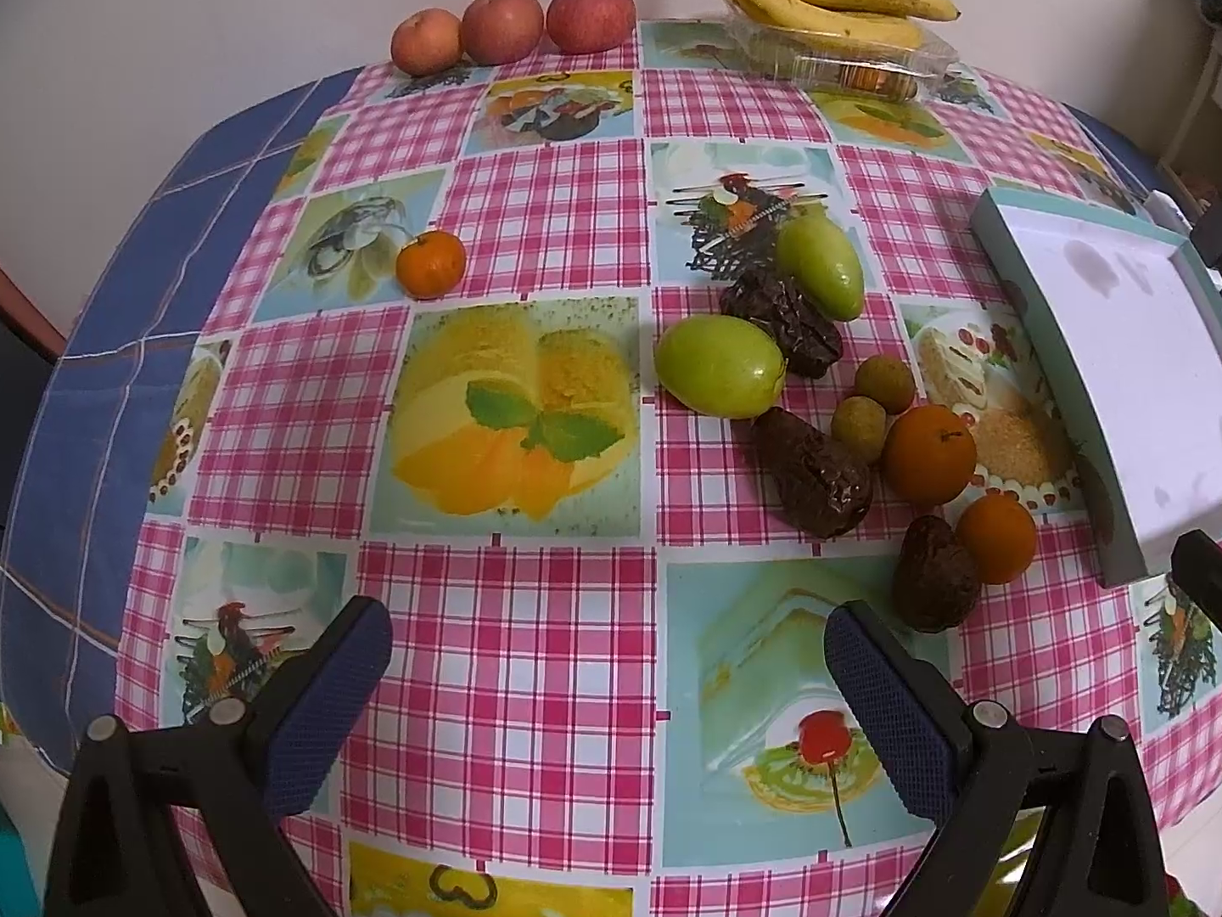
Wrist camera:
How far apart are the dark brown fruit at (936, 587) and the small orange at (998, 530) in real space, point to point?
About 37mm
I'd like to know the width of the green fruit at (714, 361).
About 49mm
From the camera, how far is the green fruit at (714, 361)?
About 184mm
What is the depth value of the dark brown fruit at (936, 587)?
About 146mm
